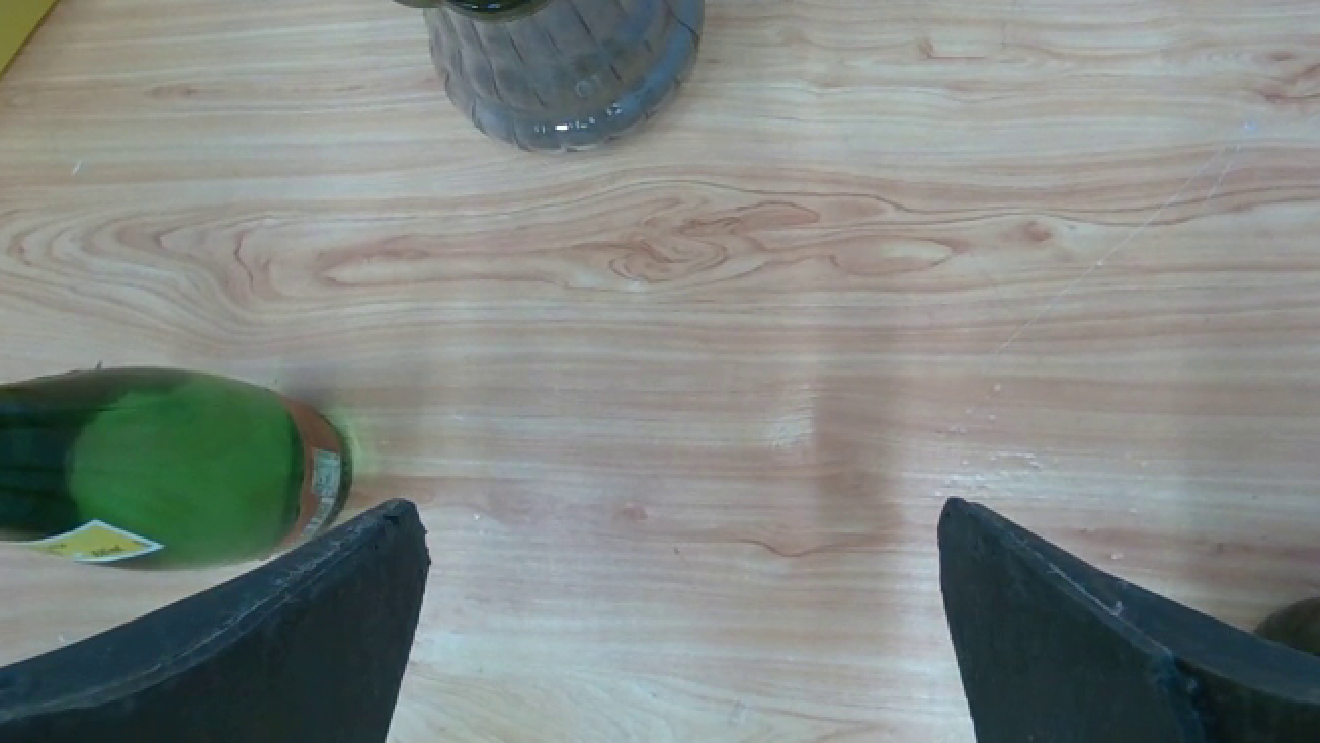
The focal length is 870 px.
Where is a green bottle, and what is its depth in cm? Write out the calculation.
Pixel: (144, 466)
Endpoints: (91, 371), (91, 561)
Span in the image = 561 - 371 = 190 px
Real span ≈ 5.5 cm
Distance = focal length · real span / span in the image = 870 · 5.5 / 190 = 25.2 cm
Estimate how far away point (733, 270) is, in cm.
33.7
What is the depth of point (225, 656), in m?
0.09
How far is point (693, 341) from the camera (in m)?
0.34
